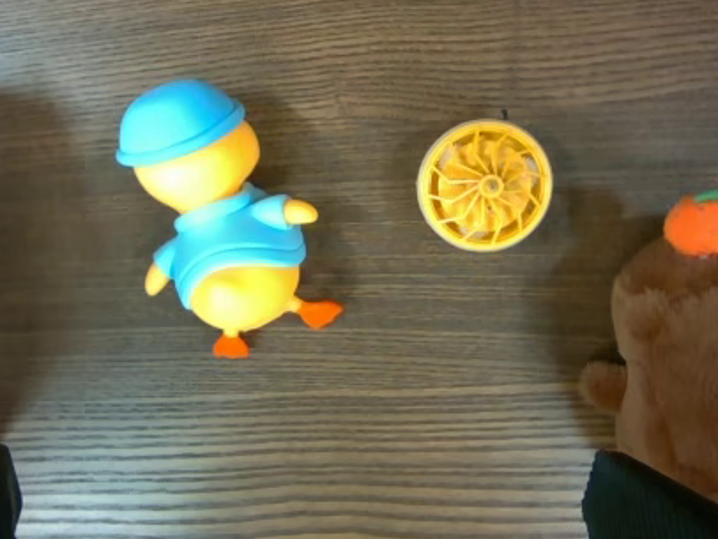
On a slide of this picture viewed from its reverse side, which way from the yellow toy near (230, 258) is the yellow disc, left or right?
left
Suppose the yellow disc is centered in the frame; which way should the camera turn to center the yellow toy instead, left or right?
left
